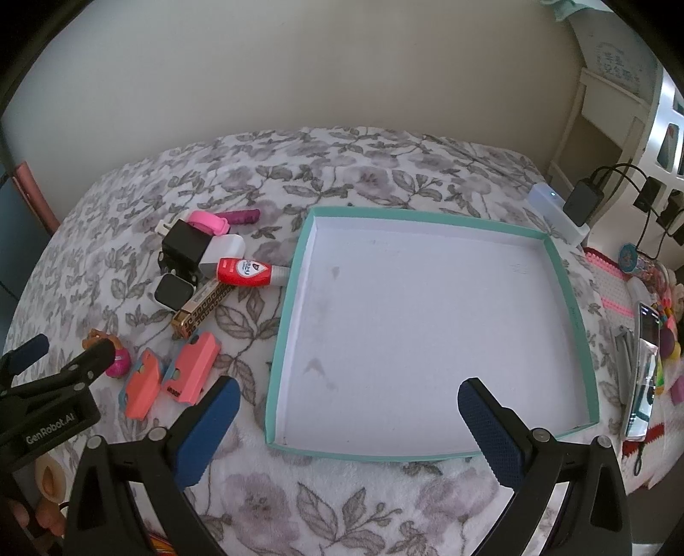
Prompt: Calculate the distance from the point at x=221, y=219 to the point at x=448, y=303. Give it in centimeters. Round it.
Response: 26 cm

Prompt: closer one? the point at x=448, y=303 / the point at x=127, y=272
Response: the point at x=448, y=303

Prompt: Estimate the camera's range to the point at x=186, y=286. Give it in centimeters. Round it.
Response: 22 cm

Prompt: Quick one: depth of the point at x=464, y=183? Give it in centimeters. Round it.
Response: 35 cm

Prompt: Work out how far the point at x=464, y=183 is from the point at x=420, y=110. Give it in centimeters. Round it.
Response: 24 cm

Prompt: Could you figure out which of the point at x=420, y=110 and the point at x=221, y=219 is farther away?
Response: the point at x=420, y=110

